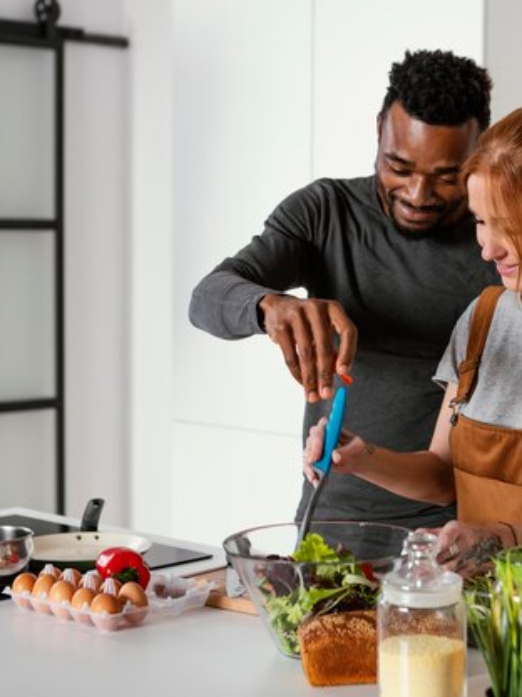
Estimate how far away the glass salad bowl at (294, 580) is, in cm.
176.0
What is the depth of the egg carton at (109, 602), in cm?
199.6
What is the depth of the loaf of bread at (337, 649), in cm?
167.4
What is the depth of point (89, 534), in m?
2.410
